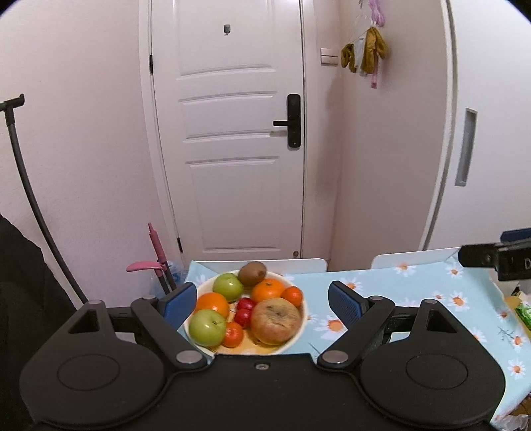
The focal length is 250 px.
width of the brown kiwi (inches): 2.0
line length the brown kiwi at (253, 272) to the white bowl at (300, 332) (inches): 5.0
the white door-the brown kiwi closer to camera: brown kiwi
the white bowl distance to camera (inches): 13.3
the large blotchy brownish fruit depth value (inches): 12.7
